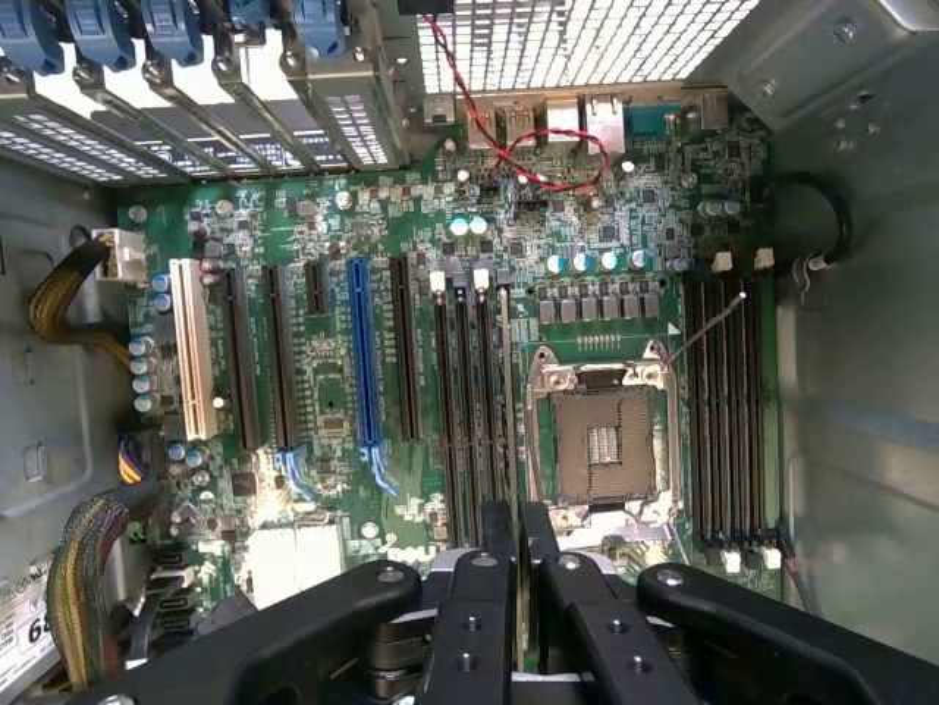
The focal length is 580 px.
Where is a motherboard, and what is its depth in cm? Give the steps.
Pixel: (389, 351)
Endpoints: (134, 371), (773, 349)
Span in the image = sqrt((773 - 134)**2 + (371 - 349)**2) = 639 px
Real span ~ 31.9 cm
Depth = focal length * real span / span in the image = 580 * 31.9 / 639 = 29.0 cm
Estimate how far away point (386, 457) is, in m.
0.29
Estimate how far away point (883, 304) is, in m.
0.22
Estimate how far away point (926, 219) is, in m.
0.20
